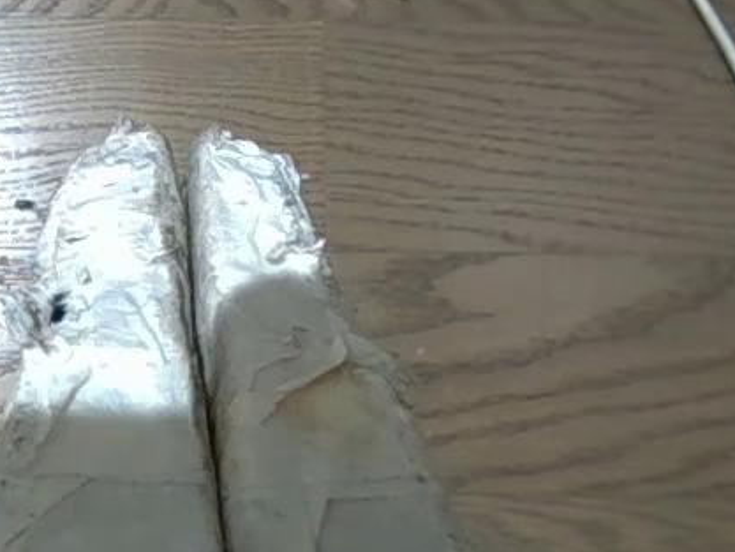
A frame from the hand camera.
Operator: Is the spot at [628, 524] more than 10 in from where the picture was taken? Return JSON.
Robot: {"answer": true}
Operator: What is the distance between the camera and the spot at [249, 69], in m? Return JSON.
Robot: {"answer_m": 0.642}
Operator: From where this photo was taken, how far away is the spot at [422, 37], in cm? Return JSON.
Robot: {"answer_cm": 66.6}
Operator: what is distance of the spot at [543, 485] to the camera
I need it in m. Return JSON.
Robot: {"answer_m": 0.663}
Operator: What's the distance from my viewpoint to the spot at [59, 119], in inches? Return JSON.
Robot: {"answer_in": 24.2}
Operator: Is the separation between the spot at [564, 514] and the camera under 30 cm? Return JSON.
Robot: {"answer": false}
